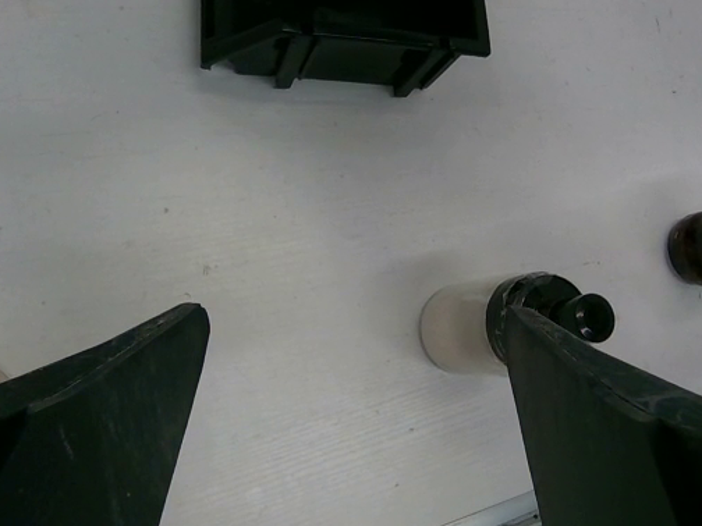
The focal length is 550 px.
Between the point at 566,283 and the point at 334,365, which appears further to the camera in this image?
the point at 334,365

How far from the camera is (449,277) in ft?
1.331

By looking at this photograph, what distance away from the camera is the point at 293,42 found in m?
0.318

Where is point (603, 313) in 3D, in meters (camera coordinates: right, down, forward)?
(0.127, 0.026, 0.270)

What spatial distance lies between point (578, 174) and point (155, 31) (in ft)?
1.137

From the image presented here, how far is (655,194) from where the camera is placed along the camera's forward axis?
48.0 cm

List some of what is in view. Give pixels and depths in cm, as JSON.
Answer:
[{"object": "dark cap", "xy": [536, 295], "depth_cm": 29.5}]

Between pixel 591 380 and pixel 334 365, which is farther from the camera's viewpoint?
pixel 334 365

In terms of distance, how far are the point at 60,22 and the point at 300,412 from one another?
292 mm

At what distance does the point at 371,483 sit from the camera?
36.6 centimetres

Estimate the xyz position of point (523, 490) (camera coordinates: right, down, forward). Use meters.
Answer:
(0.127, 0.168, 0.398)

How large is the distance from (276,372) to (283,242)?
3.37 inches

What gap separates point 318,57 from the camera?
35.4cm

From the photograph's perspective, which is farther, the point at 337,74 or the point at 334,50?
the point at 337,74

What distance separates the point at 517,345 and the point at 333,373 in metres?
0.246

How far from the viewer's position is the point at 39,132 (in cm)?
33.5

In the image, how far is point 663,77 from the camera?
1.659 ft

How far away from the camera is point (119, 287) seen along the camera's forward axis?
337mm
